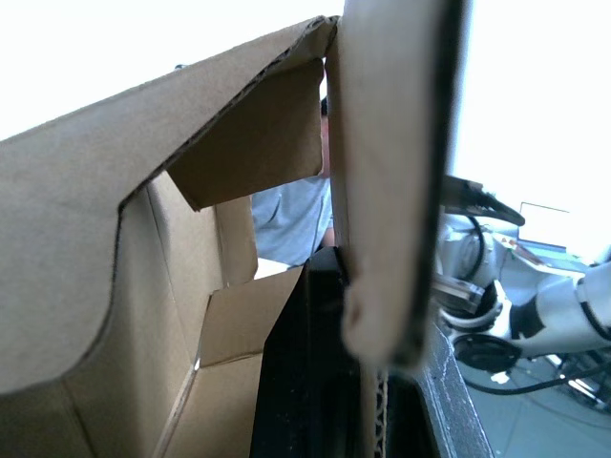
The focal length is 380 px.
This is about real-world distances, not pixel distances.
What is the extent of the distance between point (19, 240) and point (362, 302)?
0.056 metres

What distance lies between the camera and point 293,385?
0.061 metres

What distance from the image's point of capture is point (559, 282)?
13.19 inches

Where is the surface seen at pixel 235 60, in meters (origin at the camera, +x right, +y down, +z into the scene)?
(-0.011, -0.026, 0.058)

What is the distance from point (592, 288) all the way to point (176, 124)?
1.205 ft

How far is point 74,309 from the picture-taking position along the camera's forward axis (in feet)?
0.167

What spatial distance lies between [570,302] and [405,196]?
0.350 meters

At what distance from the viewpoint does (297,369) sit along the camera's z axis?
0.062 meters

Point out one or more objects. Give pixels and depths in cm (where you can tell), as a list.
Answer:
- light shirt [287, 219]
- wall [391, 191]: 5.7 cm

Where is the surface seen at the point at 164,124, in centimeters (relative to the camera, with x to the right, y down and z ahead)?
(-2.0, -1.5, 5.3)

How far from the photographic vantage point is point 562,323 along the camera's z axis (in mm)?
323

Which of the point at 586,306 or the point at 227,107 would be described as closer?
the point at 227,107

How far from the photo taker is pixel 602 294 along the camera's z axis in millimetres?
299

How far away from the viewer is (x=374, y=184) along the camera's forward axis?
0.209 ft

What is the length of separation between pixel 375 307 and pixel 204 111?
0.040m

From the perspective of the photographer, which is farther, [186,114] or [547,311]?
[547,311]

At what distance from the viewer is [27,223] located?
0.187ft
